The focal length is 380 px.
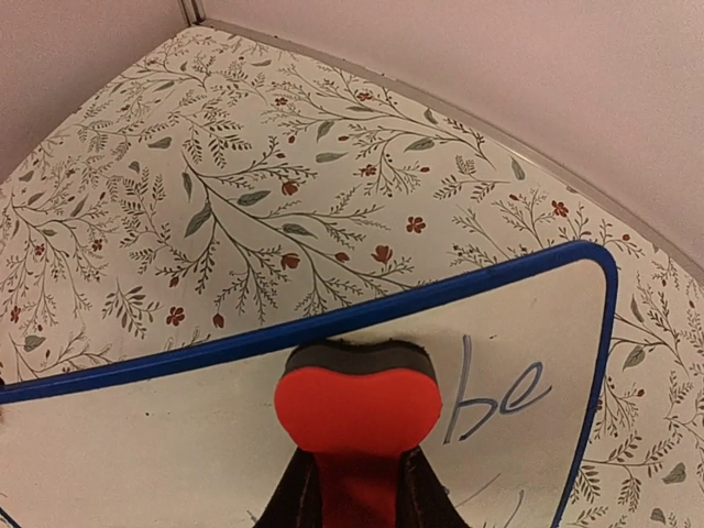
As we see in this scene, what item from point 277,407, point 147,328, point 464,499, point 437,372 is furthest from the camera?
point 147,328

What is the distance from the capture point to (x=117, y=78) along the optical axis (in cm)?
44.2

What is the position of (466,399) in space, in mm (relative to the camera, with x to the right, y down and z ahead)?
(36, 44, 110)

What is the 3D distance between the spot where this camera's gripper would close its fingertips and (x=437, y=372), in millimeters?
33

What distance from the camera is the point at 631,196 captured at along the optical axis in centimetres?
31.8

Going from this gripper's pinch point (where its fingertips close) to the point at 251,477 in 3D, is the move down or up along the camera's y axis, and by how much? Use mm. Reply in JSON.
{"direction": "down", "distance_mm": 19}

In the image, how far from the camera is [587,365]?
114 mm

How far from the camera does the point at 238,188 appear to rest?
33.3cm

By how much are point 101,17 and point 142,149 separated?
29.6cm

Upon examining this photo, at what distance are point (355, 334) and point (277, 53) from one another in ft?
1.510

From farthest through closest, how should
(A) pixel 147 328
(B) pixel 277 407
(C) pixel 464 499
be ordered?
(A) pixel 147 328
(C) pixel 464 499
(B) pixel 277 407

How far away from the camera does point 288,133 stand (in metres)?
0.363

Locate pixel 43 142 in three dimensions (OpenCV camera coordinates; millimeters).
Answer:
(-445, -172, 391)

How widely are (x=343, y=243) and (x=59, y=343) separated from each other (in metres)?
0.278

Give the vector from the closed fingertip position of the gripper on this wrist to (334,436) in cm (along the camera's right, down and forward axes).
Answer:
(-0.6, -1.2, -1.3)

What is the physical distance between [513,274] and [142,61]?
0.602 meters

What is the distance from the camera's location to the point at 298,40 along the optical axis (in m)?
0.457

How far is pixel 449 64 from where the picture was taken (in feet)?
1.179

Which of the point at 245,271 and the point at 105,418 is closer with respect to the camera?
the point at 105,418

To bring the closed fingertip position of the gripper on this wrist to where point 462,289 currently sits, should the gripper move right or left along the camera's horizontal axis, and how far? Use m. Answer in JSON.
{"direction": "right", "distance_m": 0.028}

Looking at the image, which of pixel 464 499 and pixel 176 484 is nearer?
pixel 176 484

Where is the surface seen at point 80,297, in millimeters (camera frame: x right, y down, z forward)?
(-254, 33, 285)

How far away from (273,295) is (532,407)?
0.212 m

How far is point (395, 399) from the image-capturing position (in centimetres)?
7.9

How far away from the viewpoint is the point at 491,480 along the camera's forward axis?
129 mm

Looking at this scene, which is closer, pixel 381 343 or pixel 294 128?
pixel 381 343

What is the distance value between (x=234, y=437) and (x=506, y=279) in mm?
91
